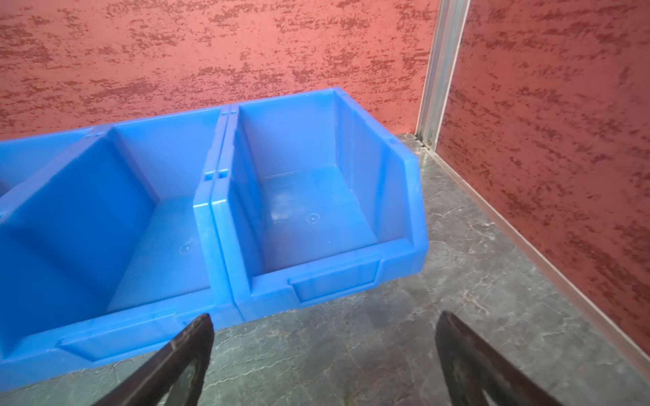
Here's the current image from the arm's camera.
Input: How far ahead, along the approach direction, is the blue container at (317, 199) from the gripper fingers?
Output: 222 millimetres or so.
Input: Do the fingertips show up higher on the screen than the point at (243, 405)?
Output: Yes.
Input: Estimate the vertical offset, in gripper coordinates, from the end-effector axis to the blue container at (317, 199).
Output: The gripper should go 58 millimetres down.
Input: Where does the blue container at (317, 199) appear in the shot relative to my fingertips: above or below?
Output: In the shot, the blue container at (317, 199) is above the fingertips.
